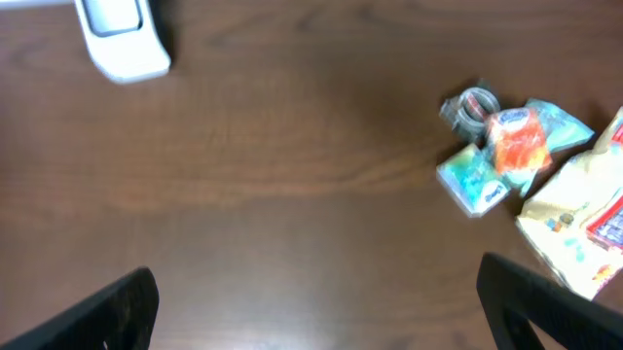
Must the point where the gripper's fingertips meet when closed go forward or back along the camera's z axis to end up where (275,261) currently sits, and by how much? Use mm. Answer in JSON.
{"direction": "forward", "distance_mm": 309}

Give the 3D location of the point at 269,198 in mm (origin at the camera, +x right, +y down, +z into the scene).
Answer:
(-53, 34, 422)

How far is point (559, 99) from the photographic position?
1.428 feet

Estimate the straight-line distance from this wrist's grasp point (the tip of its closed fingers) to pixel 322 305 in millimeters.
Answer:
322

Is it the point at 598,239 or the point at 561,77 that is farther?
the point at 561,77

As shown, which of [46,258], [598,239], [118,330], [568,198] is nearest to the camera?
[118,330]

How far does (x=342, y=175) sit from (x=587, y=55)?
394 millimetres

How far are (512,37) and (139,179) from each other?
0.573 m

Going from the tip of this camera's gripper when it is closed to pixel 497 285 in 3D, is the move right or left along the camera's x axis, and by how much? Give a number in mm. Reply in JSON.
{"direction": "right", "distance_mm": 52}

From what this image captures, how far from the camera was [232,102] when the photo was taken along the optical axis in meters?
0.454

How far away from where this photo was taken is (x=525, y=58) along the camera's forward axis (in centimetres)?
45.1

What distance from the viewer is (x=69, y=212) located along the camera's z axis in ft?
1.407

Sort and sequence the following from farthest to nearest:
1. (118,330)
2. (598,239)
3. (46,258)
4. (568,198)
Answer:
(46,258) → (568,198) → (598,239) → (118,330)

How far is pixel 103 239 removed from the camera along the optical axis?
0.419 meters

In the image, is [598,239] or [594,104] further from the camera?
[594,104]

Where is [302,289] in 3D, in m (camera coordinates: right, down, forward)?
(-0.008, 0.145, 0.395)

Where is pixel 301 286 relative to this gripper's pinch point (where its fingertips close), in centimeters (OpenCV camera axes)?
(-0.9, 10.7, 30.1)

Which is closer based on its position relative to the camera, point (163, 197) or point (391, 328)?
point (391, 328)

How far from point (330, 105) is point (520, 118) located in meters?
0.236

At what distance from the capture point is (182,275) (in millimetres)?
405

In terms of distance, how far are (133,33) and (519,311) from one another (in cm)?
48.5

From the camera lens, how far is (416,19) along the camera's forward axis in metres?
0.472

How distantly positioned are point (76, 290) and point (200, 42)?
0.384 m

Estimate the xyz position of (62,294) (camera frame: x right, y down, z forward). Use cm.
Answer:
(-31.9, 15.7, 40.6)

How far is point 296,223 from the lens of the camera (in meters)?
0.413

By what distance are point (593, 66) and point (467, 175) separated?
0.266 metres

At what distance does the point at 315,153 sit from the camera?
0.433 m
